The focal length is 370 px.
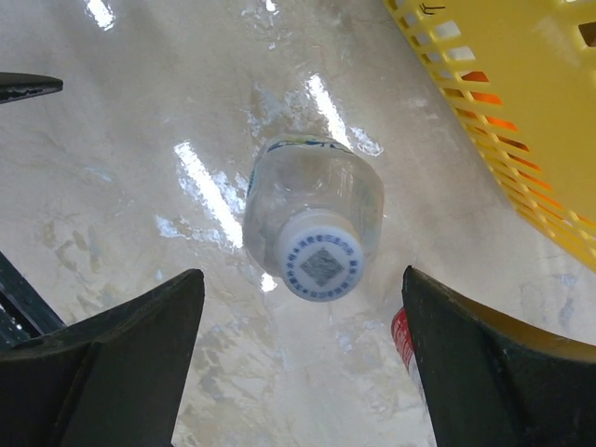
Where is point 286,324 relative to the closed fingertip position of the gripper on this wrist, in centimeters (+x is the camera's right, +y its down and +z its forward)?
(-1.7, 7.6, 21.0)

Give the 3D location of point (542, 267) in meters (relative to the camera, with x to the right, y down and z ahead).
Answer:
(0.231, 0.038, 0.353)

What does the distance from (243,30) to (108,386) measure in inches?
10.51

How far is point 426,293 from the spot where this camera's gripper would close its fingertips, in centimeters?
5.1

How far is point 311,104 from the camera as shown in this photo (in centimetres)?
29.3

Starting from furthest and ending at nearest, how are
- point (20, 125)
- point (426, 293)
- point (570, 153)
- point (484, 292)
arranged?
point (484, 292)
point (20, 125)
point (570, 153)
point (426, 293)

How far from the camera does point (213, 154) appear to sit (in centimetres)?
30.2

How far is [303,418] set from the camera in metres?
0.401

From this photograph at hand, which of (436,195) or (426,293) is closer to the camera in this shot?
(426,293)

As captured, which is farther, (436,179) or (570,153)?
(436,179)

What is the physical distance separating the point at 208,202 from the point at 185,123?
6.7cm

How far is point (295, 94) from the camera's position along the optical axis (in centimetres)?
28.9

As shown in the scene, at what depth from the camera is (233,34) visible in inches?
10.74

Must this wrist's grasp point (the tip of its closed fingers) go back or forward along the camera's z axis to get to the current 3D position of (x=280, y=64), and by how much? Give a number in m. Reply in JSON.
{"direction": "forward", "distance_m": 0.132}

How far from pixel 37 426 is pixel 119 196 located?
0.917 feet

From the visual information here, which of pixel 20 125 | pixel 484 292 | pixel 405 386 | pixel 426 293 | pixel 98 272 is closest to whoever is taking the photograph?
pixel 426 293

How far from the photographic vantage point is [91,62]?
0.899 ft

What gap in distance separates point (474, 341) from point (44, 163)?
0.340m

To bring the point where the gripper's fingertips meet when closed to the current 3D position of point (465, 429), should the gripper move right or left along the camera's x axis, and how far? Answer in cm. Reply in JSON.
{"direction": "right", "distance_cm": 4.1}

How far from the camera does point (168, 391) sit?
4.34 inches

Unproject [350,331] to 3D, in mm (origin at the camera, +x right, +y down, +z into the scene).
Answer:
(45, 102, 366)

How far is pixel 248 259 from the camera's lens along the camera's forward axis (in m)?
0.334

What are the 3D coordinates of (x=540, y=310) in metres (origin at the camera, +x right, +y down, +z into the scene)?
(0.240, 0.083, 0.370)

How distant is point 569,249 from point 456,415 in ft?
0.717

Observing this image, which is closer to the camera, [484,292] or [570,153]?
[570,153]

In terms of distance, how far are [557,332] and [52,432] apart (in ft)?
1.472

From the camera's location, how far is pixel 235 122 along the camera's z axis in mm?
294
